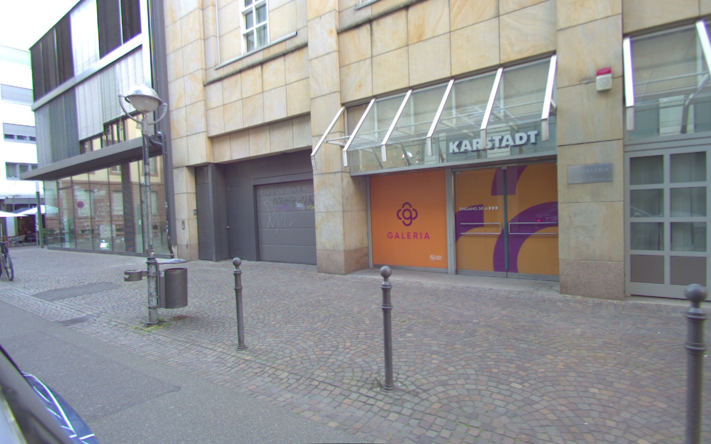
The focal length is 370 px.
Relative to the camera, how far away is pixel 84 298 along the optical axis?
25.2 feet

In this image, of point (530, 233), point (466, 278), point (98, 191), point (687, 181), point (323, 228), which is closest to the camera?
point (687, 181)

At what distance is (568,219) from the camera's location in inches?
264

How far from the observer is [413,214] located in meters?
8.58

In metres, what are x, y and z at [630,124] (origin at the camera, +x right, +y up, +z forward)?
(3.43, 1.15, 4.53)

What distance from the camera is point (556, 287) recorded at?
6734 mm

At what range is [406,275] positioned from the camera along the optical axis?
836 cm

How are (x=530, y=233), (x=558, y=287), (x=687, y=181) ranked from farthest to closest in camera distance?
1. (x=530, y=233)
2. (x=558, y=287)
3. (x=687, y=181)

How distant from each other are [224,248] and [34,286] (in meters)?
4.80

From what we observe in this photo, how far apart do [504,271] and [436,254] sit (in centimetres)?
149

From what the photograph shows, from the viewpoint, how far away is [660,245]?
5.62 m

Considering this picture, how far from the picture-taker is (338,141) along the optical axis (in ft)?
27.3

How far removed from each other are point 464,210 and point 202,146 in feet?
26.7

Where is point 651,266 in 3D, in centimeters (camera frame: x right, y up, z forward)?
(458, -67, 561)

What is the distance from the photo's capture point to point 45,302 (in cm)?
756

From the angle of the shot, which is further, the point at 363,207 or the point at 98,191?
the point at 98,191

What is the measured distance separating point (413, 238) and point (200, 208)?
747 cm

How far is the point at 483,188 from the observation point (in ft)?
25.3

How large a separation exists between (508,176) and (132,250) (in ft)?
45.8

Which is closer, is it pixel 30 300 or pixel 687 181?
pixel 687 181

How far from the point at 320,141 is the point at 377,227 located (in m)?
2.46

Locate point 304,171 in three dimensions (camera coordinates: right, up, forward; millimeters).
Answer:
(-1241, 1288, 10023)
